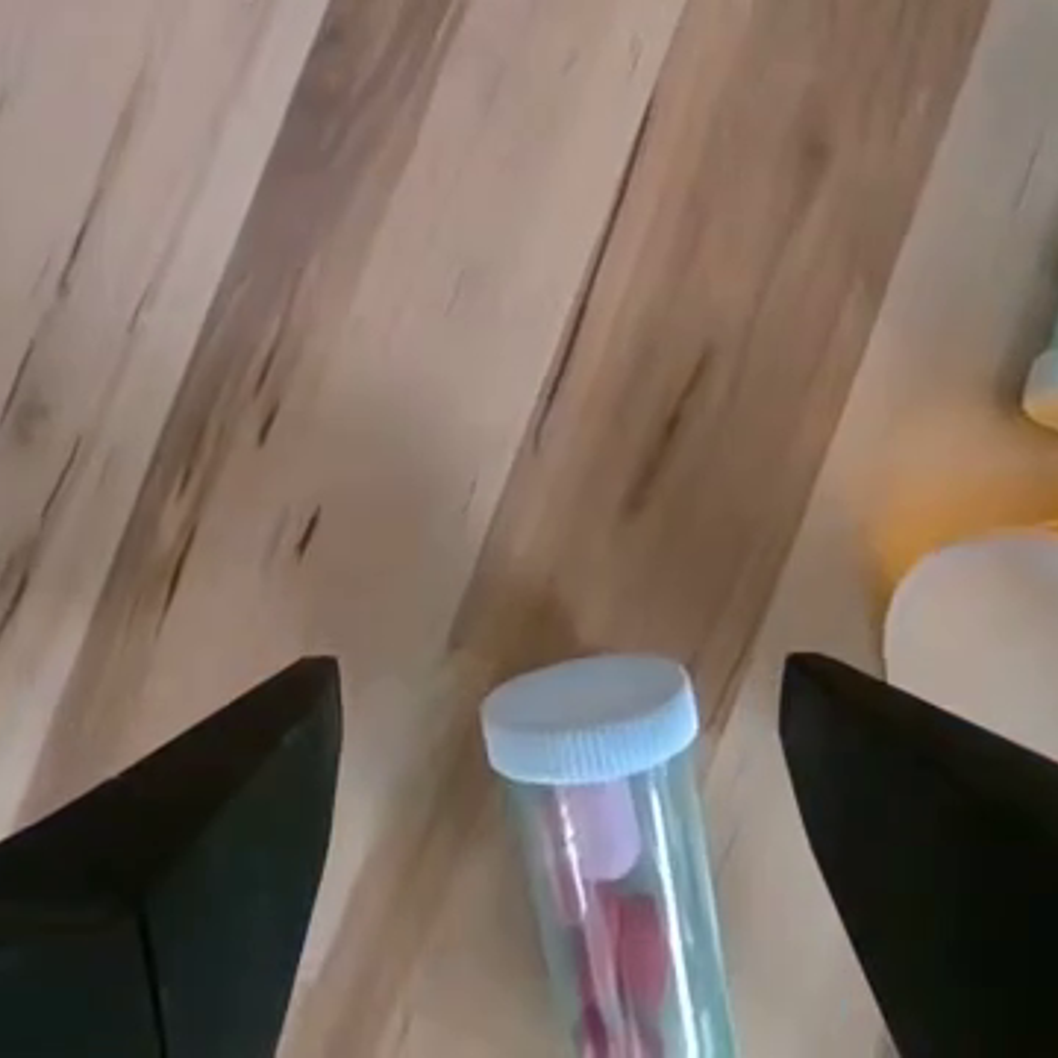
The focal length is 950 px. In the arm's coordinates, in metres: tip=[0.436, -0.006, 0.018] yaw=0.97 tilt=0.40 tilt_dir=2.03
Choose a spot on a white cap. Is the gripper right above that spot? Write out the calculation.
White cap: pixel (592, 721)
Where the gripper would land: (548, 674)
Offset right in the image: about 0.003 m
Offset up in the image: about -0.004 m
Image right, in the arm's axes = (cos(yaw), sin(yaw)) = (cos(0.97), sin(0.97)) = (0.565, 0.825)
Image up, in the arm's axes = (-sin(yaw), cos(yaw)) = (-0.825, 0.565)
Move = offset right * image right + offset up * image up = 0.003 * (0.565, 0.825) + (-0.004) * (-0.825, 0.565) = (0.005, 0.000) m
New position = tip + move = (0.436, -0.006) + (0.005, 0.000) = (0.441, -0.006) m
Length of the move = sqrt(0.005^2 + 0.000^2) = 0.005 m
Lined up (within 0.02 m)? 0.005 < 0.02, so yes
